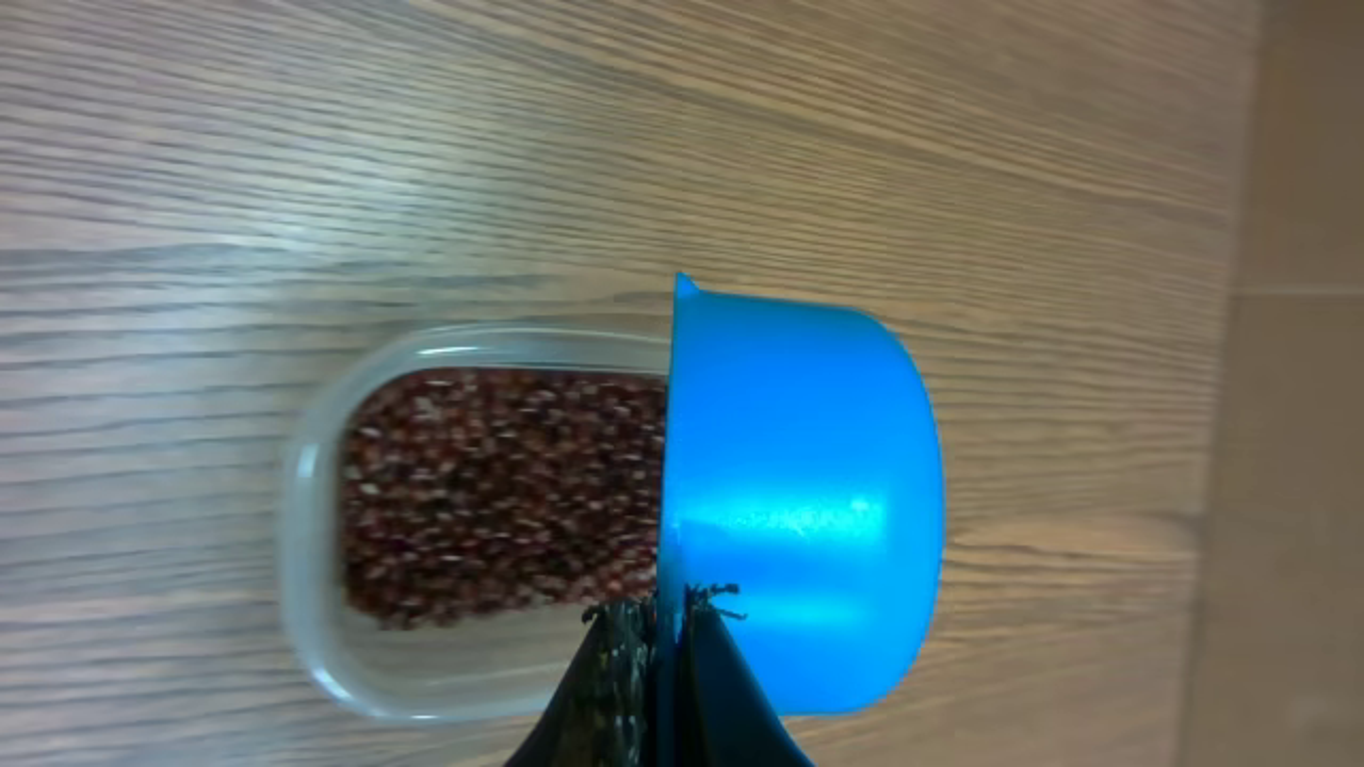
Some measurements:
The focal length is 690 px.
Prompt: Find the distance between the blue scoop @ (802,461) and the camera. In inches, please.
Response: 3.9 in

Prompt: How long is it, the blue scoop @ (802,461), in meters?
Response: 0.066 m

